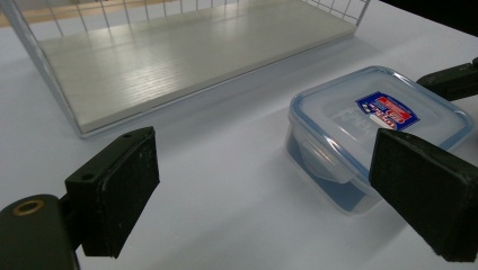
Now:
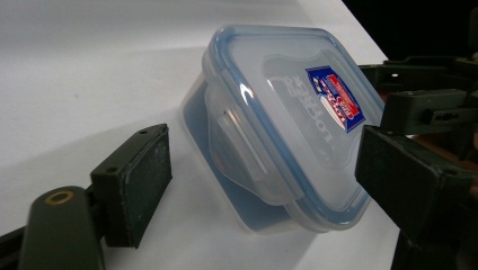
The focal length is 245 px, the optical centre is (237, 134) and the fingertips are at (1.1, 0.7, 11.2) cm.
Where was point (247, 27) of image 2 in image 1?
[310, 90]
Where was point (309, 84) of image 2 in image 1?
[359, 110]
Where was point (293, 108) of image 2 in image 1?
[348, 127]
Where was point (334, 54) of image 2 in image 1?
[385, 80]
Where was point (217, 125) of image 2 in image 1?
[304, 148]
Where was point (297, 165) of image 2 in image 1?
[351, 156]
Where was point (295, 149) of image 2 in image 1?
[350, 148]
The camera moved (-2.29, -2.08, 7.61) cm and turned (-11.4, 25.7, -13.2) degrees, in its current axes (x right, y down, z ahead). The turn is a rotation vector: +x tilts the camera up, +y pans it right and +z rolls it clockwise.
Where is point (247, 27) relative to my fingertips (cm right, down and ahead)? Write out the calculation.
Same point in image 1: (310, 90)
Lens distortion: small
Corrected for the turn = (310, 90) rotated by (11.4, -25.7, 13.2) degrees = (213, 45)
Shift in x = 213 − 247 = -34 px
Pixels from centre = 213 − 237 = -24 px
Depth = (focal length × move right − pixels from centre × move ahead) ÷ shift = (245 × (-2.29) − (-24) × 7.61) ÷ (-34) = (-561.05 − (-182.64)) ÷ (-34) = -378.41 ÷ (-34) = 11.1 cm
Right of the camera = (x − centre x) × depth ÷ focal length = (247 − 237) × 11.1 ÷ 245 = 0.5 cm
Down from the camera = (y − centre y) × depth ÷ focal length = (27 − 134) × 11.1 ÷ 245 = -4.8 cm
From the fingertips = (right, down, depth) − fingertips = (0.5, -4.8, 11.1) − (1.1, 0.7, 11.2) = (-0.6, -5.5, -0.1) cm
Would closing now pinch that exact spot? no
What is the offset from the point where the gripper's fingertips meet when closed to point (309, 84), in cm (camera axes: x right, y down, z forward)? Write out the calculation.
Same point in image 1: (359, 110)
Lens distortion: small
Corrected for the turn = (359, 110) rotated by (11.4, -25.7, 13.2) degrees = (250, 79)
Shift in x = 250 − 309 = -59 px
Pixels from centre = 250 − 237 = 13 px
Depth = (focal length × move right − pixels from centre × move ahead) ÷ shift = (245 × (-2.29) − 13 × 7.61) ÷ (-59) = (-561.05 − 98.93) ÷ (-59) = -659.98 ÷ (-59) = 11.2 cm
Right of the camera = (x − centre x) × depth ÷ focal length = (309 − 237) × 11.2 ÷ 245 = 3.3 cm
Down from the camera = (y − centre y) × depth ÷ focal length = (84 − 134) × 11.2 ÷ 245 = -2.3 cm
From the fingertips = (right, down, depth) − fingertips = (3.3, -2.3, 11.2) − (1.1, 0.7, 11.2) = (2.2, -3.0, 0.0) cm
Would closing now pinch that exact spot? no
